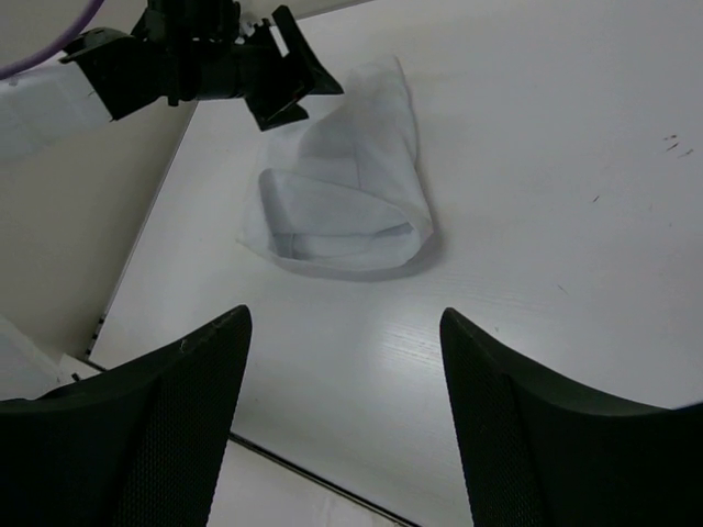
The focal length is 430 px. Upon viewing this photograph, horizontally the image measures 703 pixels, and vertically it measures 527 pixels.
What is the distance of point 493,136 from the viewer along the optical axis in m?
0.501

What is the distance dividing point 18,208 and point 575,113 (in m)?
0.833

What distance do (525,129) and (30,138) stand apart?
18.80 inches

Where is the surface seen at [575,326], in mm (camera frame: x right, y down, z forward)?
(194, 60, 389)

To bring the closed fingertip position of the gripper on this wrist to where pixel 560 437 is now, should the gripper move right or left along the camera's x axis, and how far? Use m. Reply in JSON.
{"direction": "right", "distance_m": 0.033}

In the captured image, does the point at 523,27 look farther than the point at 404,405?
Yes

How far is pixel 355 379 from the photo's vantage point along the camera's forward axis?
0.479 metres

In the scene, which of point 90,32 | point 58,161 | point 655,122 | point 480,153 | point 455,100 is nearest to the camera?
point 90,32

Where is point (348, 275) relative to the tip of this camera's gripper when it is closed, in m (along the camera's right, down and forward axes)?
(-0.010, -0.001, 0.385)

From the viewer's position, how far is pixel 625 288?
0.380m

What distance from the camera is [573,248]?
414mm

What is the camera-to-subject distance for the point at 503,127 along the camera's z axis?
1.635 feet

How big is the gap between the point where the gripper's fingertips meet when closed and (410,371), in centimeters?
32.2

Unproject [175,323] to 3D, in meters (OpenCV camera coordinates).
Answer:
(-0.289, 0.098, 0.666)

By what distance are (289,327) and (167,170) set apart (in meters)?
0.502

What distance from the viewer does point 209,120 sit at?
0.824 meters

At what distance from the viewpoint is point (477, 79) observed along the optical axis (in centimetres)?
54.1

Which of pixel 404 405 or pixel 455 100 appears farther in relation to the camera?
pixel 455 100

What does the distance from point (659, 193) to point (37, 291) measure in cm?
90.7

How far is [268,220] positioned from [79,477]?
1.819 feet

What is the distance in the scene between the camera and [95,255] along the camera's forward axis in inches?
31.70

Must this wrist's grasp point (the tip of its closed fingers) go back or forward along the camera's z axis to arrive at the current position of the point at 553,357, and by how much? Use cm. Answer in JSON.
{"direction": "forward", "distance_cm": 24.1}

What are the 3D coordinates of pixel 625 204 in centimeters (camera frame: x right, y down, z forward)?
(25.0, -5.3, 40.4)

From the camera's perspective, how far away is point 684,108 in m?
0.407

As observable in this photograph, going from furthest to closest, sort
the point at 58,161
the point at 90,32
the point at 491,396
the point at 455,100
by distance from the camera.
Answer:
the point at 58,161 → the point at 455,100 → the point at 90,32 → the point at 491,396

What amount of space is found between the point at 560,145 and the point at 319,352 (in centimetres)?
35.6

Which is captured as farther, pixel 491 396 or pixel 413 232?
pixel 413 232
